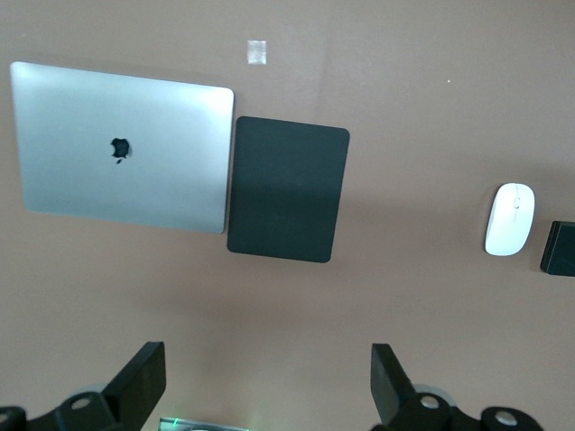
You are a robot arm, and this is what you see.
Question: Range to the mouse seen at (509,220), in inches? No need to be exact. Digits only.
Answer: 20

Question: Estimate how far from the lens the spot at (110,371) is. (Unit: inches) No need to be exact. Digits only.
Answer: 24

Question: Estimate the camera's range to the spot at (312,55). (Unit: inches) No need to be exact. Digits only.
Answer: 19

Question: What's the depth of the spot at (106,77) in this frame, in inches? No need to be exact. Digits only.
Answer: 19

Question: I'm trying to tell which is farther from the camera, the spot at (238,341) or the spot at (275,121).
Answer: spot at (238,341)

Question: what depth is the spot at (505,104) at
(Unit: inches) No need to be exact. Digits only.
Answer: 19

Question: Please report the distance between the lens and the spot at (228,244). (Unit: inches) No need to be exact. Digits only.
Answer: 21

